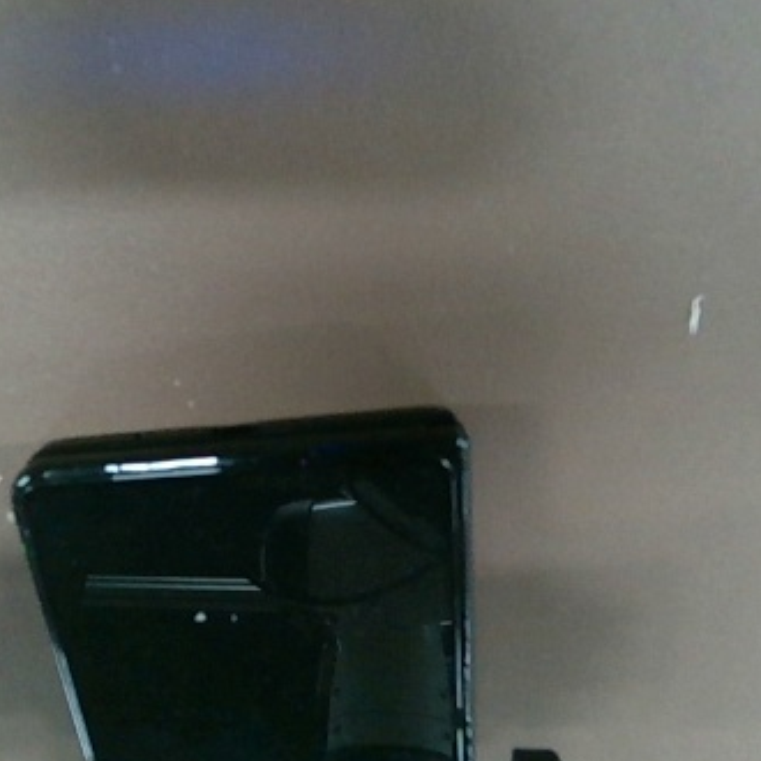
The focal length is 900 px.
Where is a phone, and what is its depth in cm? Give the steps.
Pixel: (254, 584)
Opposite edges: (71, 707), (470, 700)
Size in pixels = sqrt((470 - 71)^2 + (707 - 700)^2) = 399 px
Actual size ≈ 7.0 cm
Distance = focal length * actual size / size in pixels = 900 * 7.0 / 399 = 15.8 cm
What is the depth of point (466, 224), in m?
0.127
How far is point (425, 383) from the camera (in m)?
0.139
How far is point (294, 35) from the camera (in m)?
0.114
